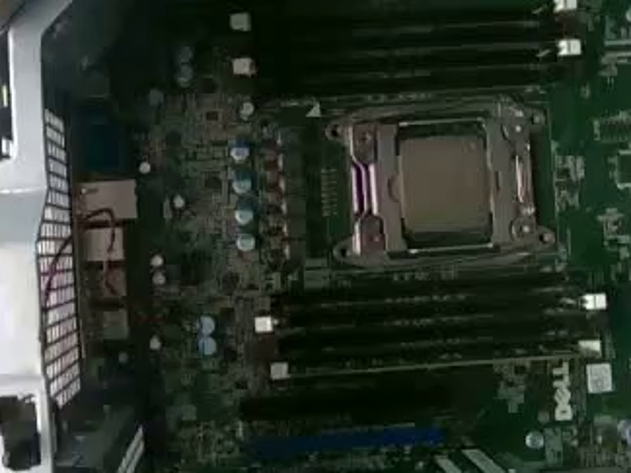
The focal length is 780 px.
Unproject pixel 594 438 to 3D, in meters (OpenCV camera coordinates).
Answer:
(0.129, 0.094, 0.371)

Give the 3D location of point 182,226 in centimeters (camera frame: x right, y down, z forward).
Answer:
(-6.2, -0.5, 35.2)

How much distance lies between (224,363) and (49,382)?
0.504 feet

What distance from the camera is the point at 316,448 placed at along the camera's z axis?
0.35 m

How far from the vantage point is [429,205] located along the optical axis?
0.36 meters

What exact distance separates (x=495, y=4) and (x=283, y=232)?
0.15 meters

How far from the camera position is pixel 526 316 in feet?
1.20

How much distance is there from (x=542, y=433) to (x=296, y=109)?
0.19 meters

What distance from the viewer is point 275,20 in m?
0.36

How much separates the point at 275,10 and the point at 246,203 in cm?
9.1

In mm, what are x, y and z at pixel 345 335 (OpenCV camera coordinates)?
(13, 45, 357)

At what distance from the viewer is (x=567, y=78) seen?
0.37 m

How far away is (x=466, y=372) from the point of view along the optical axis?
36.6cm

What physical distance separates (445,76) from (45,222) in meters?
0.21

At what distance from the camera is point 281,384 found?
0.36 m

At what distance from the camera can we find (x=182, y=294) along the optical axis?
1.151ft

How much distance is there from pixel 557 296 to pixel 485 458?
0.286 ft

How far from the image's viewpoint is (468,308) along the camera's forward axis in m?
0.36
